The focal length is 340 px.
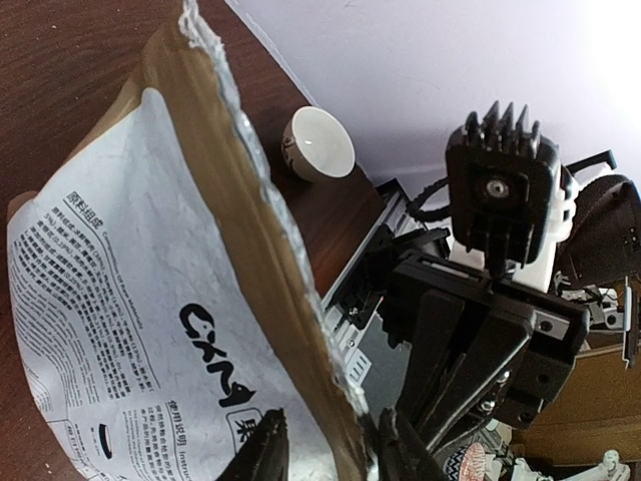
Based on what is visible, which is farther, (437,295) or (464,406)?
(437,295)

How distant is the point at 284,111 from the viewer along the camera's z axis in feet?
1.706

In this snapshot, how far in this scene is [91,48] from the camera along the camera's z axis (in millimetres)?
313

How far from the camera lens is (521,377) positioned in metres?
0.137

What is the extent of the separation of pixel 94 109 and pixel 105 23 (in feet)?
0.535

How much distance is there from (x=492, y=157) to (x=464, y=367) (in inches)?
2.93

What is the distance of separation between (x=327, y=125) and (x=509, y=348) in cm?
45.0

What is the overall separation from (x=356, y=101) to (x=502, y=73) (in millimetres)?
275

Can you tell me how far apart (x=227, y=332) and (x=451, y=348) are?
8.4 centimetres

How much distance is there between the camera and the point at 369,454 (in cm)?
9.0

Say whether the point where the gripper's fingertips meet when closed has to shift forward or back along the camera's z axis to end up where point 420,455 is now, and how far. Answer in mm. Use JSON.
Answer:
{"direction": "back", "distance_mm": 27}

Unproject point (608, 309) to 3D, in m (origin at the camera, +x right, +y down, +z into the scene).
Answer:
(0.640, 0.134, 0.583)

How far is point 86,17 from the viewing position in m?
0.310

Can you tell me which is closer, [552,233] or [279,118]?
[552,233]

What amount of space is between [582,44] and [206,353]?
1.975 feet

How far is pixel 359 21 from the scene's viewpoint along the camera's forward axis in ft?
1.627

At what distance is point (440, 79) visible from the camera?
1.647 ft

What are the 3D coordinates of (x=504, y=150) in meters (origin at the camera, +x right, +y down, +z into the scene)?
(0.050, -0.028, 0.084)

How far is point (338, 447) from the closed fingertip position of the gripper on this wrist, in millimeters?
11

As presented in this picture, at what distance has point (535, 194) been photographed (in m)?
0.088

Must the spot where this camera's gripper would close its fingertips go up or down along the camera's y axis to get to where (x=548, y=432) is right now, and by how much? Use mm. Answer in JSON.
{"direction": "down", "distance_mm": 1316}

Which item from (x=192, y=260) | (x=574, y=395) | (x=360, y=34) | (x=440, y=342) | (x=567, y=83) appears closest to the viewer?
(x=192, y=260)

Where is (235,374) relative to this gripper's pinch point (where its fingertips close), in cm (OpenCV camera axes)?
(-3.3, -1.1, 1.2)

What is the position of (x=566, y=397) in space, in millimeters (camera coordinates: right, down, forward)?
(1832, 1134, 1995)

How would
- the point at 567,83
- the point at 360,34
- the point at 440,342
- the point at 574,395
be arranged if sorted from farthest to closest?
the point at 574,395, the point at 360,34, the point at 567,83, the point at 440,342

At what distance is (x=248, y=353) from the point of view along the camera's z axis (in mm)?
102

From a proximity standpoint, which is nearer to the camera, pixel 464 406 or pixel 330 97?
pixel 464 406
